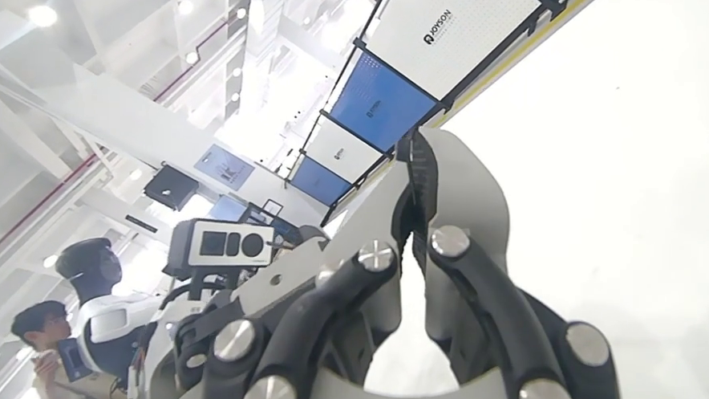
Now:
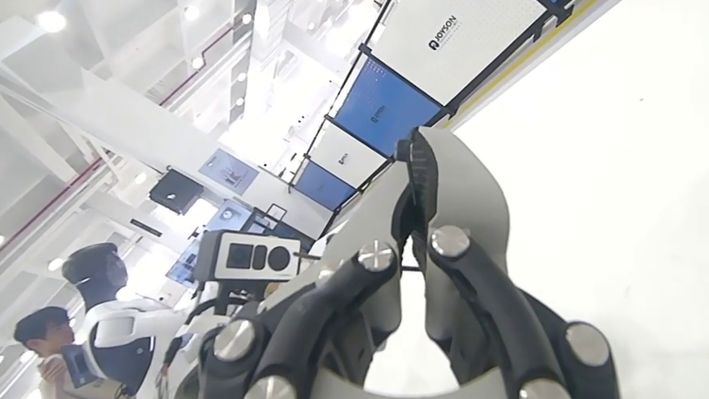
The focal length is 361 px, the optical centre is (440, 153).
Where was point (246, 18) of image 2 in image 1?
[241, 12]
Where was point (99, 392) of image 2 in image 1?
[95, 385]
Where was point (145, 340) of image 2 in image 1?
[137, 332]
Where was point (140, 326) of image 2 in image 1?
[132, 318]
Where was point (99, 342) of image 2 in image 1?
[94, 337]
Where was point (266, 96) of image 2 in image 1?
[262, 92]
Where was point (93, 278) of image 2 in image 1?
[86, 273]
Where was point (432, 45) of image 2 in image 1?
[427, 39]
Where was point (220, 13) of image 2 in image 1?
[214, 7]
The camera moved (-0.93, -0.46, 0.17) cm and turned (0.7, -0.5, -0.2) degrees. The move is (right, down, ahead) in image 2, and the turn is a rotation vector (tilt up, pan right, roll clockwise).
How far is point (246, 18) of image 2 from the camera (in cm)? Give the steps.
In image 1: (241, 12)
Lens distortion: small
Corrected for the turn = (241, 12) rotated by (-0.7, 0.5, 0.2) degrees = (246, 17)
Disparity in y = 17 - 18 = -1 px, too small to triangulate
Depth by eye ~ 505.4 cm
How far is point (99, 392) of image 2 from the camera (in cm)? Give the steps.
In image 1: (95, 385)
Lens distortion: small
Corrected for the turn = (95, 385) rotated by (-0.7, 0.5, 0.2) degrees = (97, 388)
Disparity in y = 388 - 392 = -4 px, too small to triangulate
Depth by eye ~ 126.4 cm
